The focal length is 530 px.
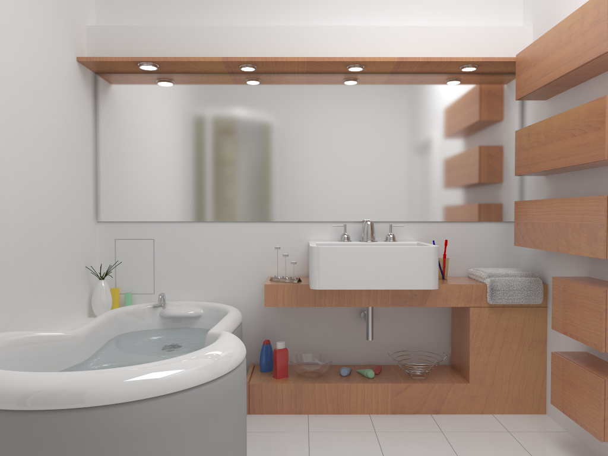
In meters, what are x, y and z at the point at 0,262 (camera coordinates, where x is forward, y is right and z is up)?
(2.16, -1.25, -0.14)

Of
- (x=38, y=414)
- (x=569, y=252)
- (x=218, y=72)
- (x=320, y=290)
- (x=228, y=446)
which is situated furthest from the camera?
(x=218, y=72)

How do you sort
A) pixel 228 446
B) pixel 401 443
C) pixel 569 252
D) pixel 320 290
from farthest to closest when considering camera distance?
pixel 320 290
pixel 401 443
pixel 569 252
pixel 228 446

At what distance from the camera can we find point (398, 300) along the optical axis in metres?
2.84

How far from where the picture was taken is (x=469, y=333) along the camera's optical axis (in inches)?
112

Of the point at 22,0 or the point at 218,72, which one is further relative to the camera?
the point at 218,72

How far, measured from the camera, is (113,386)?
140 centimetres

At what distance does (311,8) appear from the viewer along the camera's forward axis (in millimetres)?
3153

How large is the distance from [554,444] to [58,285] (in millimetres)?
2540

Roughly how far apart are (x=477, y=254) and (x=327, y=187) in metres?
1.00

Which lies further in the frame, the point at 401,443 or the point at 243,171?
the point at 243,171

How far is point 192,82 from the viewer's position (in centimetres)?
315

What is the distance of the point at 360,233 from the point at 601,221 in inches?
55.3

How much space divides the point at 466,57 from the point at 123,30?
195 cm

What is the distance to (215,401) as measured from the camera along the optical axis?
63.3 inches

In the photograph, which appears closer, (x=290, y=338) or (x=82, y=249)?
(x=82, y=249)

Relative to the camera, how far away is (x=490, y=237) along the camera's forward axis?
319 centimetres

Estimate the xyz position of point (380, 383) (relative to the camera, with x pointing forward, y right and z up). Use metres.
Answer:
(2.85, 0.42, -0.84)

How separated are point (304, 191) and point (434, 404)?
1.41 metres

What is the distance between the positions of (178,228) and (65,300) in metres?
0.75

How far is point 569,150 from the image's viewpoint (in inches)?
90.0

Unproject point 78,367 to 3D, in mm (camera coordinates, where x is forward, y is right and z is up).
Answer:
(2231, -955, -592)

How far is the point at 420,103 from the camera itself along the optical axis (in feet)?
10.4
